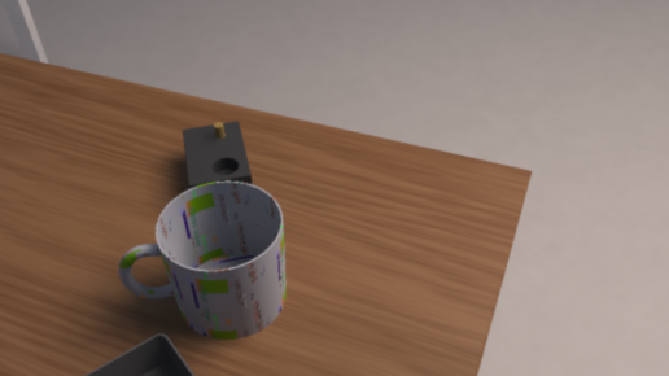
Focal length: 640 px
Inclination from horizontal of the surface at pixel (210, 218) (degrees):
88°
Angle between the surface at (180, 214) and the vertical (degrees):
1°
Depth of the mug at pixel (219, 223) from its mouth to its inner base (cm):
8.5 cm
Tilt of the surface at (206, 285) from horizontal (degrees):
89°
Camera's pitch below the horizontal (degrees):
42°
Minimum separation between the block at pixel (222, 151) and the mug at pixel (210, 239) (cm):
6.4 cm
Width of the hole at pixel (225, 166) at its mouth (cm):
2.7 cm
